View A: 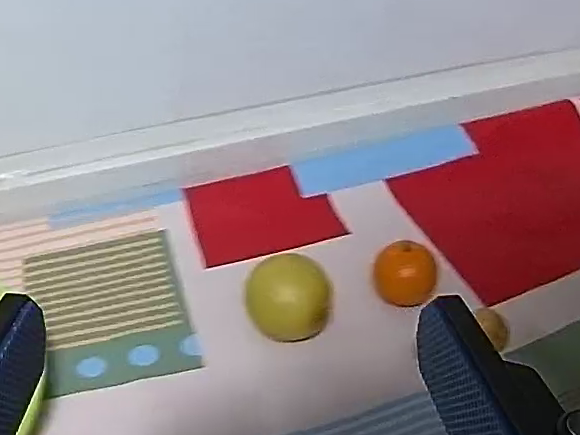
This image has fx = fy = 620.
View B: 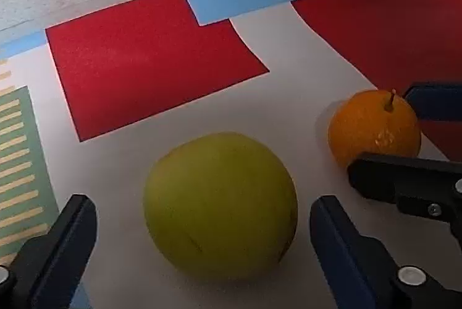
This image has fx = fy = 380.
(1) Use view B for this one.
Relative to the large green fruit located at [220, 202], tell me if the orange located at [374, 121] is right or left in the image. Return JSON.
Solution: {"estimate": "right"}
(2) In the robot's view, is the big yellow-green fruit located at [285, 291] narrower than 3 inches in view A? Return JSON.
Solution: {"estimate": true}
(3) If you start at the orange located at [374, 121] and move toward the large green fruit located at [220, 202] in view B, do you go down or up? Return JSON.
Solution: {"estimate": "down"}
